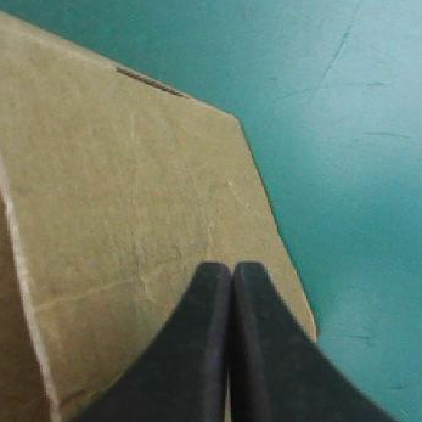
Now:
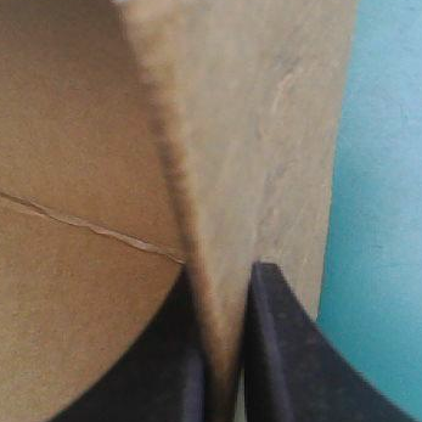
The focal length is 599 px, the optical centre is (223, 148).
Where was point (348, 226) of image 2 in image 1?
[242, 67]
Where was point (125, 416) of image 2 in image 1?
on the gripper
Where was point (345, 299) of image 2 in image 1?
[248, 139]
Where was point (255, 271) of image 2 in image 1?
on the gripper
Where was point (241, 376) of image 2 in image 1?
on the gripper
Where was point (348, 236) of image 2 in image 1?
[243, 77]
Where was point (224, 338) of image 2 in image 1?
moved
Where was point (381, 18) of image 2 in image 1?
out of view
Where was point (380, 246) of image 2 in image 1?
[274, 80]
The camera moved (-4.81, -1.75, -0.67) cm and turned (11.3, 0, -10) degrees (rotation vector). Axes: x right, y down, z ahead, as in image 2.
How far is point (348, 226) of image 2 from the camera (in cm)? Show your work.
Match in image 1: (242, 67)
Lens distortion: small
Without the rotation = (242, 67) rotated by (-11.3, 0, 10) degrees = (245, 190)
Disparity in x = 245 − 348 = -103 px
Pixels from centre = 245 − 223 = 22 px
Depth = (focal length × move right − pixels from centre × move ahead) / disparity = (599 × (-4.81) − 22 × (-0.67)) / (-103) = (-2881.19 − (-14.74)) / (-103) = -2866.45 / (-103) = 27.8 cm
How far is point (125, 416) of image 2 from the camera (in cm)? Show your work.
Match in image 1: it moves with the camera, so can't triangulate
Depth by eye ≈ 6.8 cm
